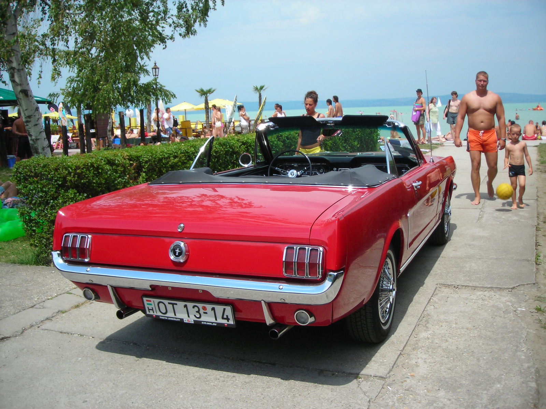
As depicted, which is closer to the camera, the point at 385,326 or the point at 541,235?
the point at 385,326

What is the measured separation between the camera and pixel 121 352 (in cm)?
331

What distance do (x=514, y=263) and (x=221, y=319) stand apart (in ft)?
11.1

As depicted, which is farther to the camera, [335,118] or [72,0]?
[72,0]

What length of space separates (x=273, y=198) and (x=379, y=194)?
27.5 inches

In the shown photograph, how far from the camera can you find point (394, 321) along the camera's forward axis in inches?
144

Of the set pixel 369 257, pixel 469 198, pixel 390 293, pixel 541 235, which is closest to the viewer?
pixel 369 257

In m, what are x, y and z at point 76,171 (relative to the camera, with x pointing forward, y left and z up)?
(5.21, 2.06, 0.35)

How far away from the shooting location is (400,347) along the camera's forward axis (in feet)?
10.6

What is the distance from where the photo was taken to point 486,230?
6.24m

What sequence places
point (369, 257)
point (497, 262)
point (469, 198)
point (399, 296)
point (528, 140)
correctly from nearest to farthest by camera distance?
point (369, 257)
point (399, 296)
point (497, 262)
point (469, 198)
point (528, 140)

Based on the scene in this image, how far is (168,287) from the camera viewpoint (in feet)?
9.02

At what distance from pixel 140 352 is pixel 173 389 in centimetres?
60

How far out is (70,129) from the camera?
29656 mm

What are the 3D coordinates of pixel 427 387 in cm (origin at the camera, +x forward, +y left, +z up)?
(272, -85, -100)

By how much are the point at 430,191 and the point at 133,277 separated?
2876mm

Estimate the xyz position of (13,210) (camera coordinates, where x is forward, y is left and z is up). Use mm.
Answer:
(6438, 3372, -78)

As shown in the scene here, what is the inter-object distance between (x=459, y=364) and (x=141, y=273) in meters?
1.94

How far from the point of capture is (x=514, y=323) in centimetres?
350

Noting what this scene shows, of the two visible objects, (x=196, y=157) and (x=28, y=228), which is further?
(x=28, y=228)

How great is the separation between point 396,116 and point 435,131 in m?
6.07

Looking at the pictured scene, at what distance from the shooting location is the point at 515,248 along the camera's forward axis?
534 cm

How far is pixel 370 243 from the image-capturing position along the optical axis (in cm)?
286
